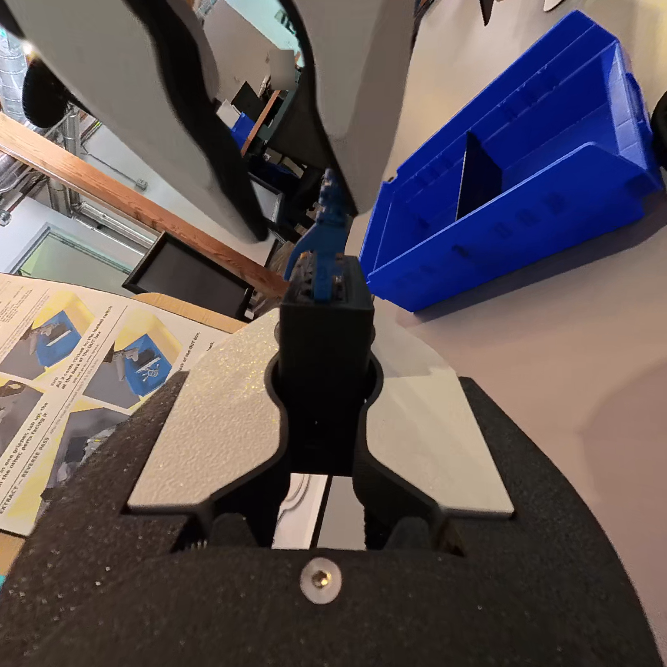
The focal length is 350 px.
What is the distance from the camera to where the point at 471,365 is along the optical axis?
0.374 metres

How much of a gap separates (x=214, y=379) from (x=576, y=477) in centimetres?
27.3

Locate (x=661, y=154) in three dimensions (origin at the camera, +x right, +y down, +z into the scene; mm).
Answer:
(277, -151, 305)

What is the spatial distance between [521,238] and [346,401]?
12.68 inches

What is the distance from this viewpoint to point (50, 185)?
349.3 centimetres

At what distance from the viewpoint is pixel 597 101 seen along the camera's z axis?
1.295ft

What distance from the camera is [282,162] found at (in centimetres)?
427.7

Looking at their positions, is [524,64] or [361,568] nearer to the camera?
[361,568]

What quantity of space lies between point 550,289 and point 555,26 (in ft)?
0.871

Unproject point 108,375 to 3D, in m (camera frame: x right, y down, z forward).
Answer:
(-0.280, 0.053, 0.427)

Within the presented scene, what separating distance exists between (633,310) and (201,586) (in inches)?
13.31

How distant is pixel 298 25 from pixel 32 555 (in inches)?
3.76

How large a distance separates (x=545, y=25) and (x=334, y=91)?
84.7cm

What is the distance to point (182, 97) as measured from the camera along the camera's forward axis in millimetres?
68

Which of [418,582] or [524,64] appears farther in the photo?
[524,64]

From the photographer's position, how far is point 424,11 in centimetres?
160.2

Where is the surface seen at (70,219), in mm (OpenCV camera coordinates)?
(-2836, -1213, 3695)

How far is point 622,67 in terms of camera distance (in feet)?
1.082

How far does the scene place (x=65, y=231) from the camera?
3.612 m

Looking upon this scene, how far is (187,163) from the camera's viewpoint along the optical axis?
2.85 inches
